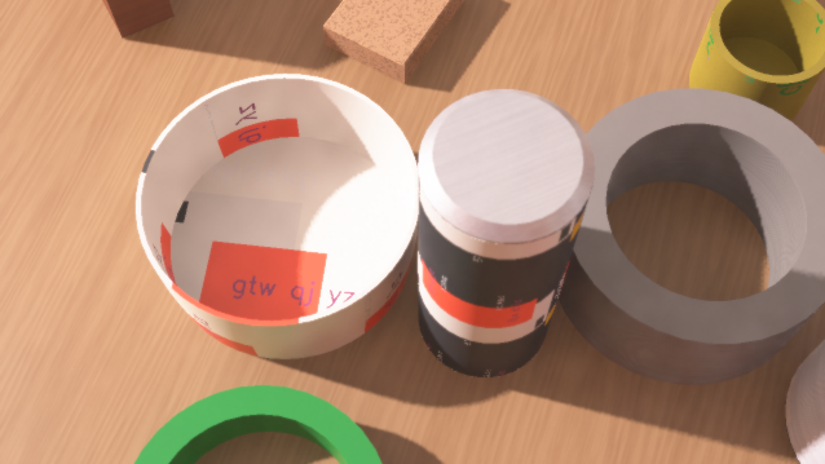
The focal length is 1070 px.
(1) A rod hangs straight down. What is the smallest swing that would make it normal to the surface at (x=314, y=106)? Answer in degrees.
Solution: 87
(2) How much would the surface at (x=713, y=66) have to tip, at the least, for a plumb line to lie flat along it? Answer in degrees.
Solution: 0
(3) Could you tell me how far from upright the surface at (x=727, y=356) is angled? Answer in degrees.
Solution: 0
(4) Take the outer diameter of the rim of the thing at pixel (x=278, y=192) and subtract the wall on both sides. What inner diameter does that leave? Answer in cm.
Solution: 10.6
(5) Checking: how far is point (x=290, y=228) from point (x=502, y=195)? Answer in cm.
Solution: 16.2
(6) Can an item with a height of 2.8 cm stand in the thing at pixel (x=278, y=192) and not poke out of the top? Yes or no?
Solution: Yes
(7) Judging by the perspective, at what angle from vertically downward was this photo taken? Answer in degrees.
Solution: 26
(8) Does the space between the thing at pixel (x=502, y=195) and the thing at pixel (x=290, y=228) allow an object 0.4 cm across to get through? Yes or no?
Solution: Yes
